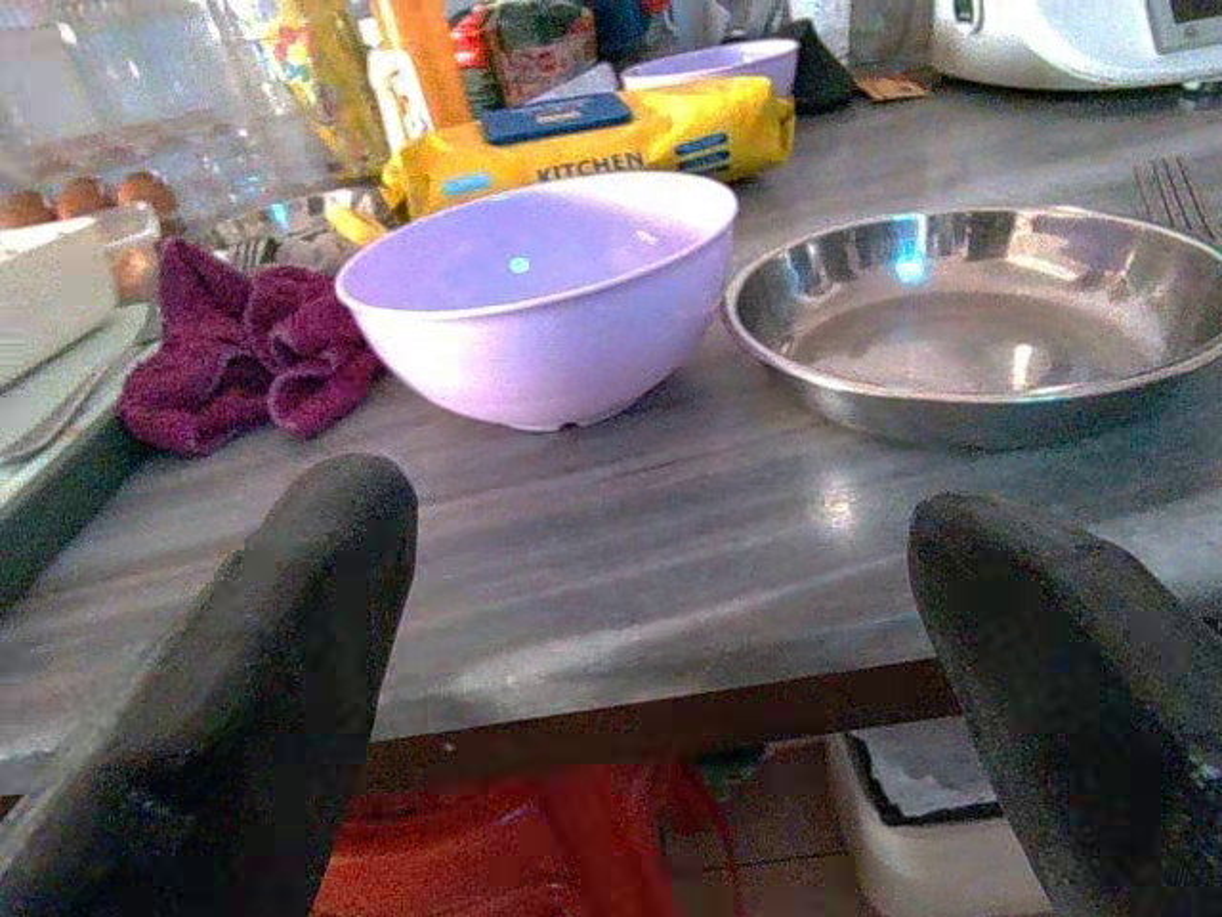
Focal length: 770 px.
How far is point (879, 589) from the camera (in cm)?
18.9
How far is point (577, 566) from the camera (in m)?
0.214
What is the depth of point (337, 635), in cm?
7.5
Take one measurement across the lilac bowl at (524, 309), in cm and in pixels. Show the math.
True span ≈ 11.6 cm
Edge pixels: (365, 335), (726, 278)
Span in the image = √((726 − 365)² + (335 − 278)²) = 365 px
